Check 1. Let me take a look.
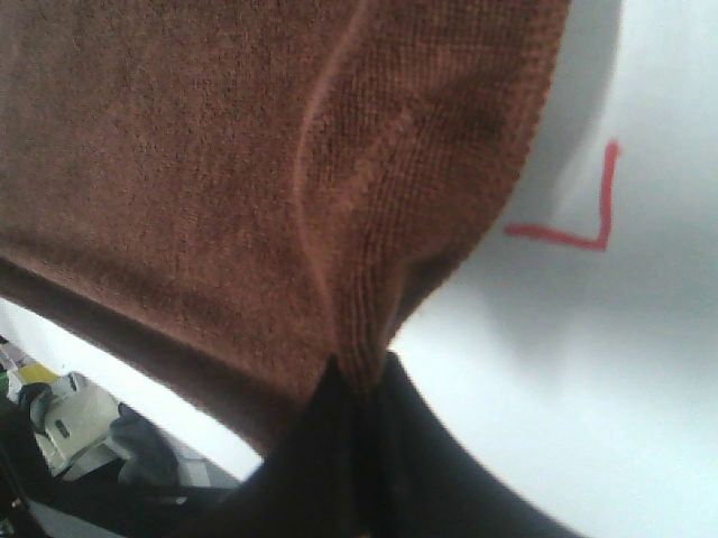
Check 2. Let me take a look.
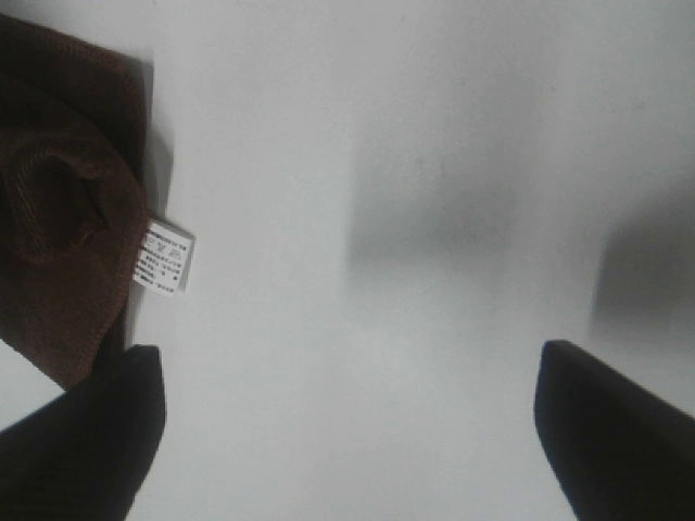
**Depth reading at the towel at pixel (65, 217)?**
about 21.5 centimeters

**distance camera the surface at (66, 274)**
about 22.7 centimeters

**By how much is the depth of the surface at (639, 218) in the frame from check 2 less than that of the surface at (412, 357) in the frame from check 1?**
3.0 centimeters

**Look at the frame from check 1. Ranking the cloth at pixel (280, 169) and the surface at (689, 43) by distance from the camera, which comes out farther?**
the cloth at pixel (280, 169)

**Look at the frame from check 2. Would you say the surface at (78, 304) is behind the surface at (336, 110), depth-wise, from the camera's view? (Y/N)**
Y

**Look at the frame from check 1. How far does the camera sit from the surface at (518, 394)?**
about 15.6 centimeters

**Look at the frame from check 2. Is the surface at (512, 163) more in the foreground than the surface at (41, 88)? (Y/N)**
Y

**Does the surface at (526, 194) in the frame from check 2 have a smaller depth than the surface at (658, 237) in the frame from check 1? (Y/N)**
N

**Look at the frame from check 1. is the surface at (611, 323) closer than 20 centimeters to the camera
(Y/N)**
Y

